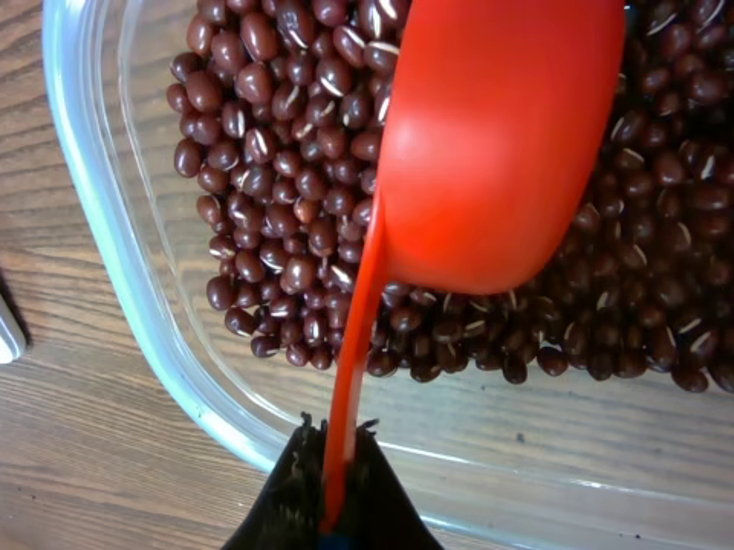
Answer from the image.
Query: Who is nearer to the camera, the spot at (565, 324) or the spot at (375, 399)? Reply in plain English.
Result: The spot at (565, 324) is the nearer one.
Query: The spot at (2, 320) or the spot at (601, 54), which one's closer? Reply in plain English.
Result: Closer: the spot at (601, 54)
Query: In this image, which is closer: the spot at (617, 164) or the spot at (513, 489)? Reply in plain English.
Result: The spot at (617, 164), it seems.
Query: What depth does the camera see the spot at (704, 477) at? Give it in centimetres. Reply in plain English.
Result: 15.4cm from the camera.
